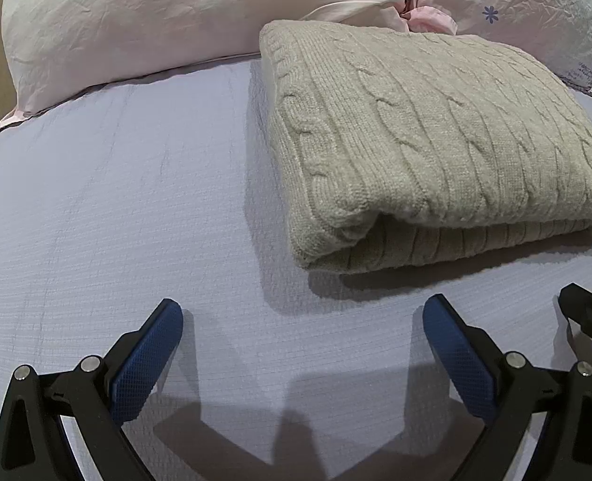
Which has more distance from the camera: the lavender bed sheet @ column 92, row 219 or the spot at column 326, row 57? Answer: the lavender bed sheet @ column 92, row 219
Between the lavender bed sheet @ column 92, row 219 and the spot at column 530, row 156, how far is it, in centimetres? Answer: Close to 21.6 cm.
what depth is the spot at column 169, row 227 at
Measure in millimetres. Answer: Around 133 mm.
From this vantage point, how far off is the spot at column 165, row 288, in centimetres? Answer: Approximately 11.7 cm.
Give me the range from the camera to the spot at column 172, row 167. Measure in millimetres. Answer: Maybe 155 mm.
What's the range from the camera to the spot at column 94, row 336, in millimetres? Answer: Approximately 103 mm.
